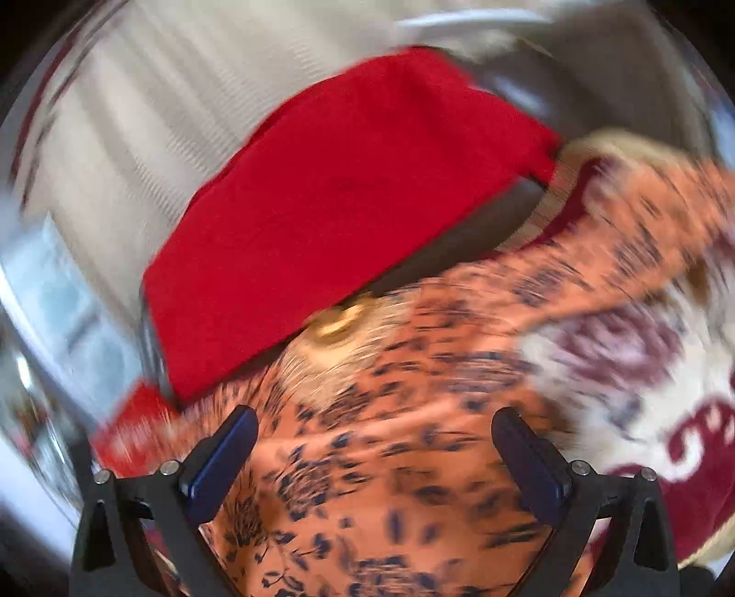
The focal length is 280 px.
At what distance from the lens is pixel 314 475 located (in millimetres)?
259

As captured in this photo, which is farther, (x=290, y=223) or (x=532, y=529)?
(x=290, y=223)

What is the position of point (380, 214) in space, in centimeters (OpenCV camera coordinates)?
(1.7, -20.6, 50.9)

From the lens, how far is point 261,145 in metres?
0.579

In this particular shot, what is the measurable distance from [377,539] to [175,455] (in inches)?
24.72

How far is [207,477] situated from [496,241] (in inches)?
19.44

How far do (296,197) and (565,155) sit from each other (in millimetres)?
566

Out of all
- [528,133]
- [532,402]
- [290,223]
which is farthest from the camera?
[290,223]

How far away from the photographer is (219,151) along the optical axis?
0.721 m

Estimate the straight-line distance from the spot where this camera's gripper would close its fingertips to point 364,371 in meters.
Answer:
0.235

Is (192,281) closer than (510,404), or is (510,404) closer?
(510,404)

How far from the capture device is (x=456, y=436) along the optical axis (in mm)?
216

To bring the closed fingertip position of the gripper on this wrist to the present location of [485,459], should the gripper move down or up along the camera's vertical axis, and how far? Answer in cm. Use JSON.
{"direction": "down", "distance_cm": 6.8}

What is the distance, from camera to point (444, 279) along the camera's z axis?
41.6 cm

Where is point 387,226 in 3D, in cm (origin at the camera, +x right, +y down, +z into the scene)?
(3.1, -18.0, 50.6)

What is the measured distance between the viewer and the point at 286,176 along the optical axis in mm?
567

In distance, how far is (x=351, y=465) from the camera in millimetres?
246

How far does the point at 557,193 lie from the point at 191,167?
3.528ft

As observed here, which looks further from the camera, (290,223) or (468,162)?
(290,223)

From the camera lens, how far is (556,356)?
0.721ft

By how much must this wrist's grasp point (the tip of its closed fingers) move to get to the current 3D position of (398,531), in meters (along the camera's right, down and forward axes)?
(0.021, 0.127, 0.047)

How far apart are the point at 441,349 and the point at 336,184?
0.415 meters

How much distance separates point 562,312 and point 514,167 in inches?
12.69

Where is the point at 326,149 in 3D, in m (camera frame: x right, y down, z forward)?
(-0.097, -0.376, 0.526)

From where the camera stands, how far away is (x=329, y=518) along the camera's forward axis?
214 mm

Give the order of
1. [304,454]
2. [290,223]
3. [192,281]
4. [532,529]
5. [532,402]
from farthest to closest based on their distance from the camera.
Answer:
1. [192,281]
2. [290,223]
3. [304,454]
4. [532,402]
5. [532,529]

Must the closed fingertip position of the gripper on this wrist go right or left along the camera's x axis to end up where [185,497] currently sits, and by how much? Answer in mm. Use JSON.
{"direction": "left", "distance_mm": 55}
